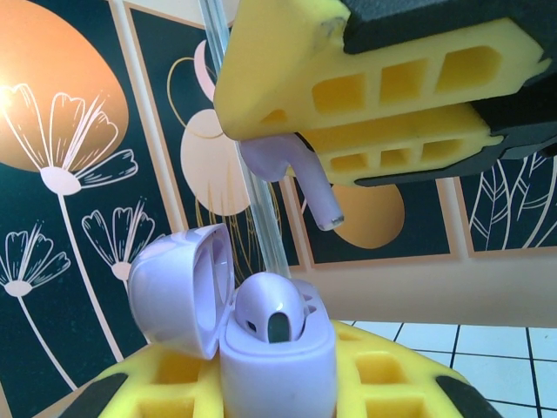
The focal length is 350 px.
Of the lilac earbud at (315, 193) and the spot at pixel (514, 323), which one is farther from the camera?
the spot at pixel (514, 323)
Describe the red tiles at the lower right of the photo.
The tiles at the lower right are not red; they are white or pale with dark lines between them.
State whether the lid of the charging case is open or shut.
The lid of the charging case is open.
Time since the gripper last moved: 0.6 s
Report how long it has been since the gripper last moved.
It has been 0.6 s since the gripper last moved.
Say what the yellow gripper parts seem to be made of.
The yellow gripper parts seem to be made of plastic.
